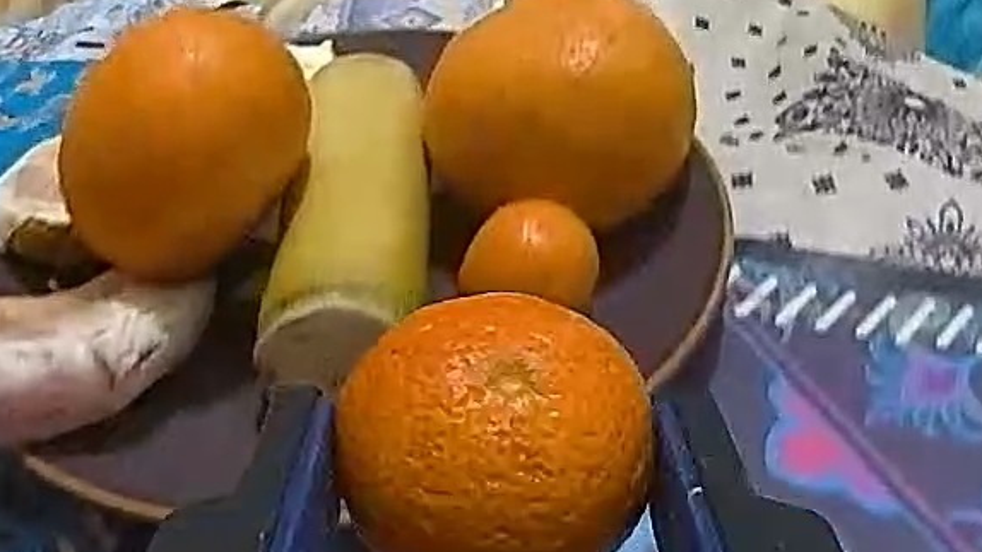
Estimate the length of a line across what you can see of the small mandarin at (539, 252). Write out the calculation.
Actual size ~ 2.8 cm
Opposite edges: (470, 242), (600, 262)
Size in the image = sqrt((600 - 470)**2 + (262 - 242)**2) = 132 px
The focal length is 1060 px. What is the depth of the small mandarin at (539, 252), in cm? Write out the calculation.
Depth = focal length * actual size / size in the image = 1060 * 2.8 / 132 = 22.5 cm
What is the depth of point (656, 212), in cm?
26.0
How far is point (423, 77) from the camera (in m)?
0.316
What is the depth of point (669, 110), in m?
0.242
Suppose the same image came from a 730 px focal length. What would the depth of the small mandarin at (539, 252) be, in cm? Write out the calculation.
Depth = focal length * actual size / size in the image = 730 * 2.8 / 132 = 15.5 cm
